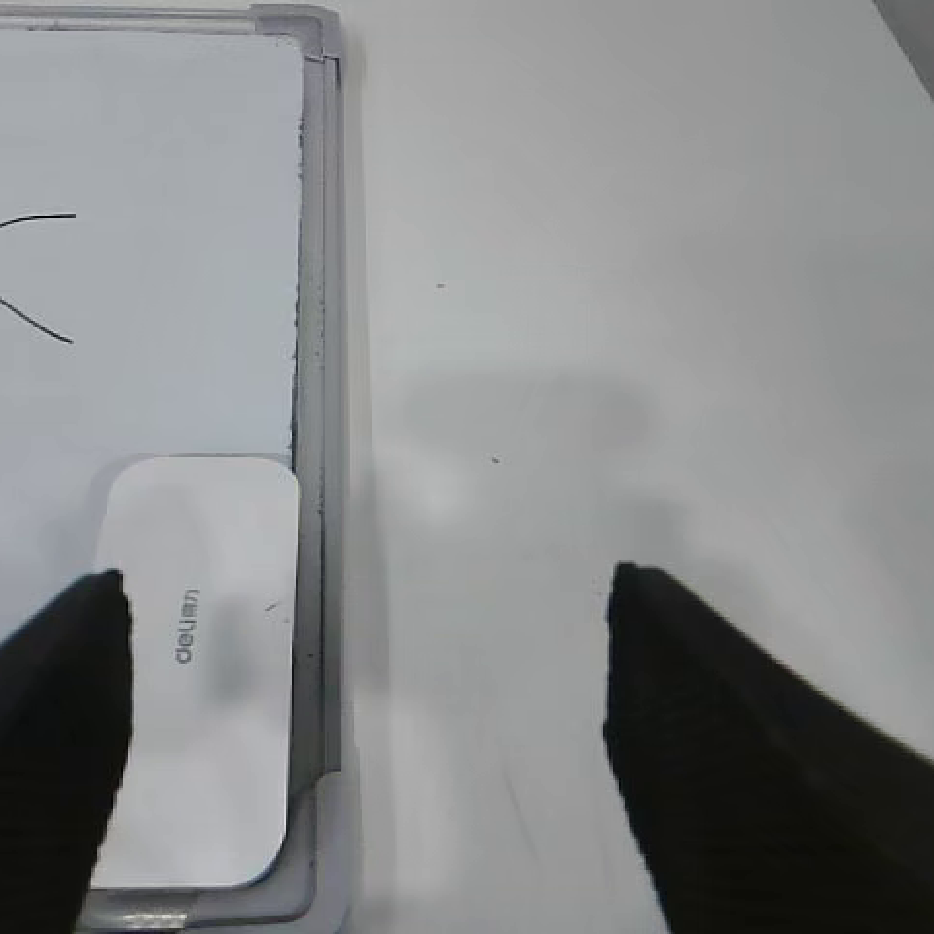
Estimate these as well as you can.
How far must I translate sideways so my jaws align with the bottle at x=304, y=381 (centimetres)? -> No bottle in this image.
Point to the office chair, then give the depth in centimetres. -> No office chair in this image.
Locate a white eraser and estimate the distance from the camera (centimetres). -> x=207, y=652, 30.0 centimeters
